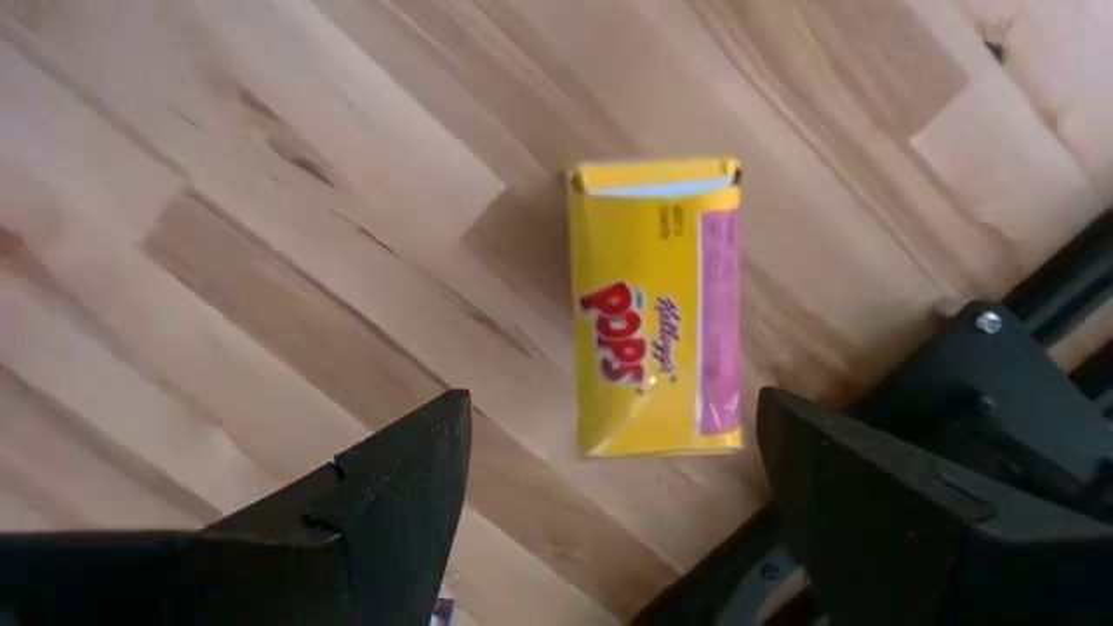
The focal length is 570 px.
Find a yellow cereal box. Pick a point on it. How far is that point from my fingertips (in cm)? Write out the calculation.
Where the fingertips would meet: at (622, 410), depth: about 10.9 cm
Yellow cereal box: at (654, 207), depth: about 12.3 cm
Forward = object depth - fingertip depth = 12.3 - 10.9 = 1.4 cm
Right of the fingertips: about 0.8 cm
Down from the fingertips: about -4.2 cm
Straight-line distance = sqrt(forward^2 + right^2 + down^2) = sqrt(1.4^2 + 0.8^2 + (-4.2)^2) = 4.5 cm
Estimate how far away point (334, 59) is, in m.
0.229
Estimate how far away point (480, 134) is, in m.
0.238
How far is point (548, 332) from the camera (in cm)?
26.3
